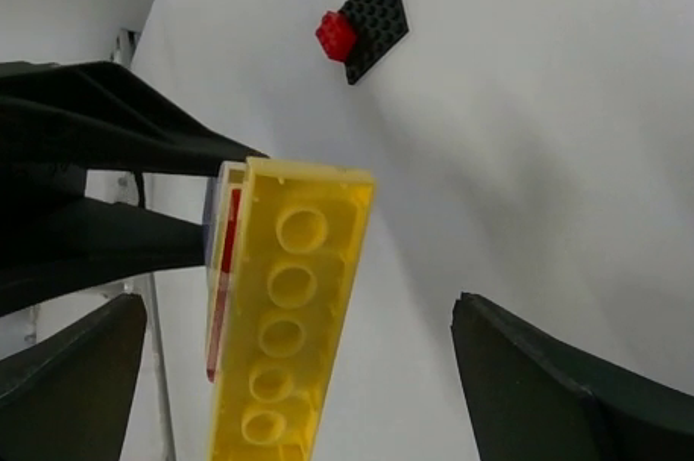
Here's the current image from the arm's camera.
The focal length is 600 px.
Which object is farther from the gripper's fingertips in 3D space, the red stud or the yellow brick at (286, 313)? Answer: the red stud
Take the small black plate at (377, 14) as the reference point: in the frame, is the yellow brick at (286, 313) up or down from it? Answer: down
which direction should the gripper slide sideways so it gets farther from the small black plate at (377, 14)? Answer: left
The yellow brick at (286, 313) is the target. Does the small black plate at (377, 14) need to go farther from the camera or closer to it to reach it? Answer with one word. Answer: closer
